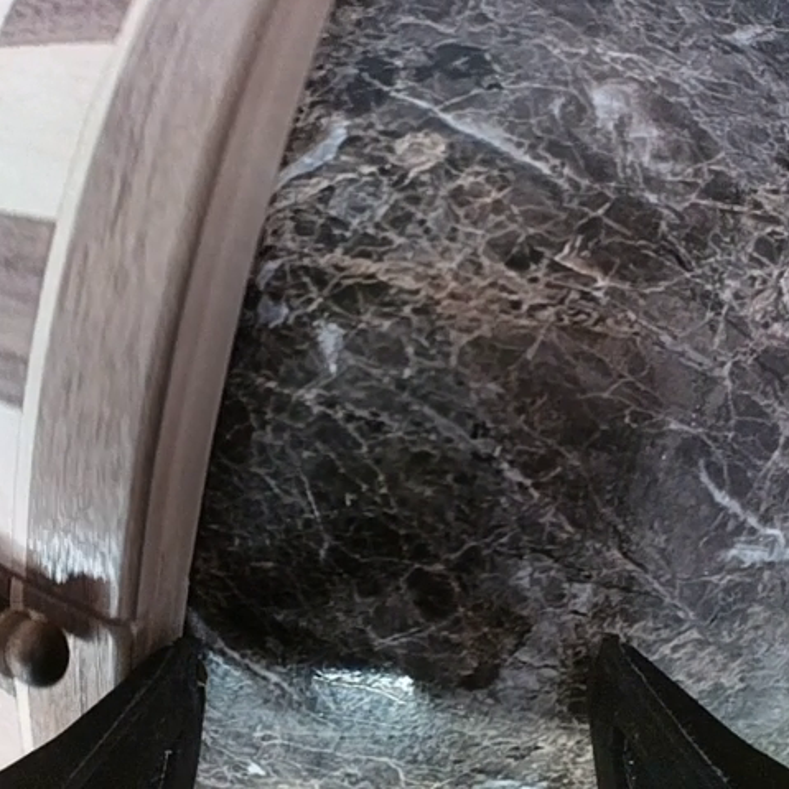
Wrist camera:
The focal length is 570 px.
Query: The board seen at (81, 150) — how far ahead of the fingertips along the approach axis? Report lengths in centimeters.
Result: 2 centimeters
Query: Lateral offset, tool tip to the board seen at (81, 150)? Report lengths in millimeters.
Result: 50 millimeters left
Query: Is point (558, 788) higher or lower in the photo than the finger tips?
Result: lower
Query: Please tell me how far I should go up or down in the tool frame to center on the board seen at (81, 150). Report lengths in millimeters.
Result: 90 millimeters up
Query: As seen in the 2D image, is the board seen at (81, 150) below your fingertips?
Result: no
